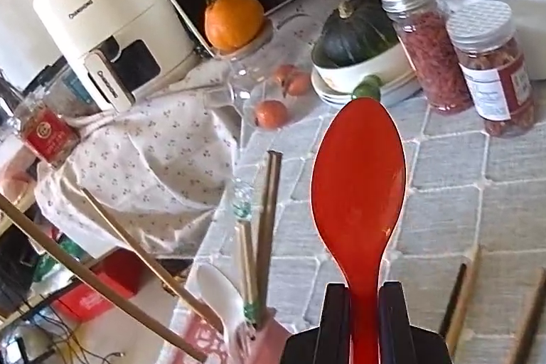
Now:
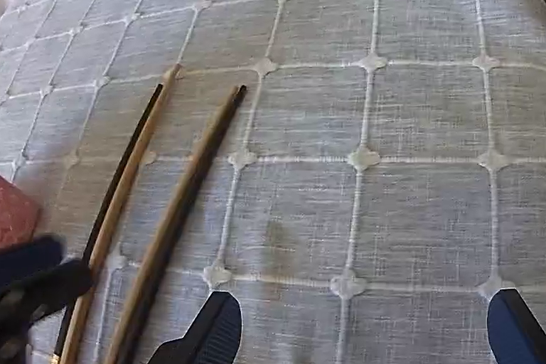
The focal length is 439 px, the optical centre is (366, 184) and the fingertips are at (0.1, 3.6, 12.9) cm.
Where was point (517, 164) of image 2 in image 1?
out of view
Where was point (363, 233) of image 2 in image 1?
out of view
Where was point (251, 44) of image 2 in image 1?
[544, 225]
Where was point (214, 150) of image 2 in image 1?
[534, 328]
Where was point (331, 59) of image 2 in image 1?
out of view
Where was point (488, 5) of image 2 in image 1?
out of view
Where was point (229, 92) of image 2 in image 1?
[538, 274]
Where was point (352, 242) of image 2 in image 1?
out of view
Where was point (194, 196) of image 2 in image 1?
out of view
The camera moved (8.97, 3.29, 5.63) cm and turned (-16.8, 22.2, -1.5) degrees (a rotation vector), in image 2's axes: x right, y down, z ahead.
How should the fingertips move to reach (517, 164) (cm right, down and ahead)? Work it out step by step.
In image 1: out of view, so can't triangulate
Estimated depth ≈ 22.5 cm
Right of the camera ≈ 8.1 cm
Down from the camera ≈ -1.1 cm
Offset = (right, down, depth) - fingertips = (8.1, -1.1, 22.5) - (0.1, 3.6, 12.9) = (8.0, -4.7, 9.6) cm
Between the fingers? no
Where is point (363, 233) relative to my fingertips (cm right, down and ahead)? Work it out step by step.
In image 1: out of view, so can't triangulate
Estimated depth ≈ 22.1 cm
Right of the camera = (x - centre x) * depth / focal length = (363 - 366) * 22.1 / 439 = -0.2 cm
Down from the camera = (y - centre y) * depth / focal length = (233 - 184) * 22.1 / 439 = 2.5 cm
Offset = (right, down, depth) - fingertips = (-0.2, 2.5, 22.1) - (0.1, 3.6, 12.9) = (-0.3, -1.1, 9.2) cm
Between the fingers? no
